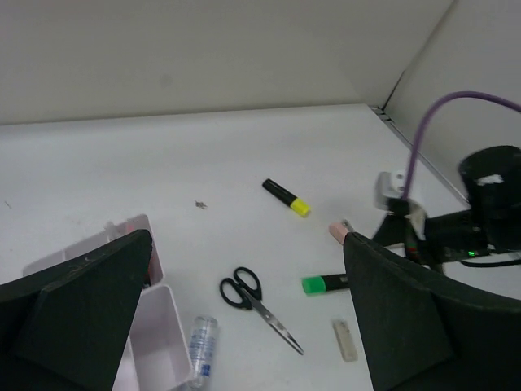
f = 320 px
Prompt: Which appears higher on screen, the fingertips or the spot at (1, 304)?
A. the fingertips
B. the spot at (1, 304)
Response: A

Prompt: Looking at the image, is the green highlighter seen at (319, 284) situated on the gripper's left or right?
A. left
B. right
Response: B

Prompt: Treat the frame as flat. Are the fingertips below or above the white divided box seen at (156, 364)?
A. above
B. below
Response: A

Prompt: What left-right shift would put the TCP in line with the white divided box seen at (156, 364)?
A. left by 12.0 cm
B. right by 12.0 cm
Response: A

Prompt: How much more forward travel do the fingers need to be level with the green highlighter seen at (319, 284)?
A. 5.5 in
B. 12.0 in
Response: A

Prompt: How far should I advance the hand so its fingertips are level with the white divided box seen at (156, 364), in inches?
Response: 0.4 in

